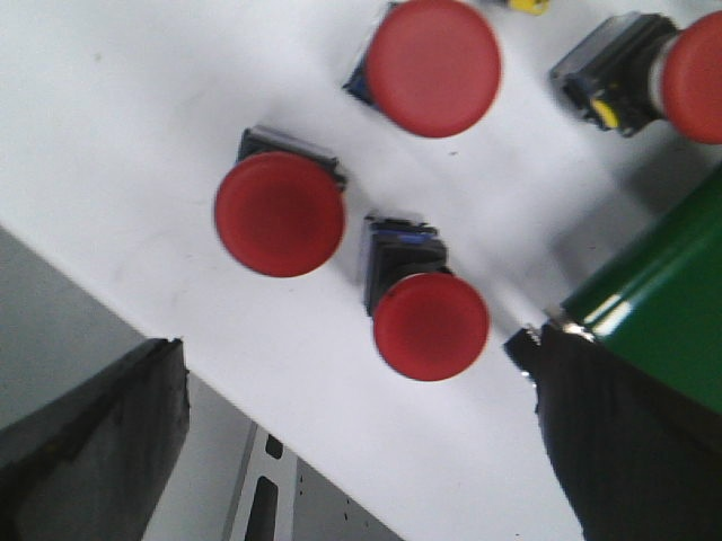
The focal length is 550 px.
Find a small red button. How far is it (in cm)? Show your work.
Location: (432, 318)
Edge pixels: (391, 366), (470, 286)
Size in pixels = sqrt((470 - 391)**2 + (366 - 286)**2) = 112 px
Actual size ~ 3.7 cm
Depth = focal length * actual size / size in pixels = 550 * 3.7 / 112 = 18.2 cm
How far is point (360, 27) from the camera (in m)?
0.218
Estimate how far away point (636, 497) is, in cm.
7.9
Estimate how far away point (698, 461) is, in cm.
6.7
